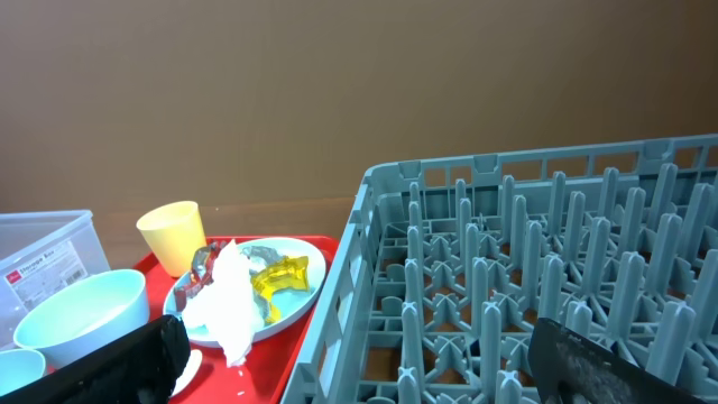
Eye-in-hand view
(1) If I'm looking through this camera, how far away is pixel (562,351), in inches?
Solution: Roughly 3.1 inches.
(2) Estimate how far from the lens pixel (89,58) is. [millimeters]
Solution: It's about 632 millimeters away.
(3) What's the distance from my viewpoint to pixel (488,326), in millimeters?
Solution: Close to 243 millimeters.
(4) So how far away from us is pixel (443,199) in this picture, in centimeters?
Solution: It's roughly 45.7 centimeters from the lens.
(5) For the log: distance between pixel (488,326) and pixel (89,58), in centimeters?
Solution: Just about 75.7 centimeters.
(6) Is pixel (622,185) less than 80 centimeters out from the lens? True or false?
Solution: True
